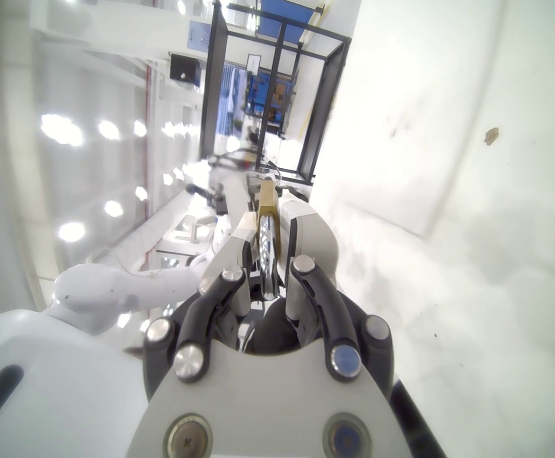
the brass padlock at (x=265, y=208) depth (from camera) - 0.12m
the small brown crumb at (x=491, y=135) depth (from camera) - 0.16m
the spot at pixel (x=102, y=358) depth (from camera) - 0.25m
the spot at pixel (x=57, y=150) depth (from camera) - 3.17m
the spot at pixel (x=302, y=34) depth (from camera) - 3.40m
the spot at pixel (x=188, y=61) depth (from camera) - 3.51m
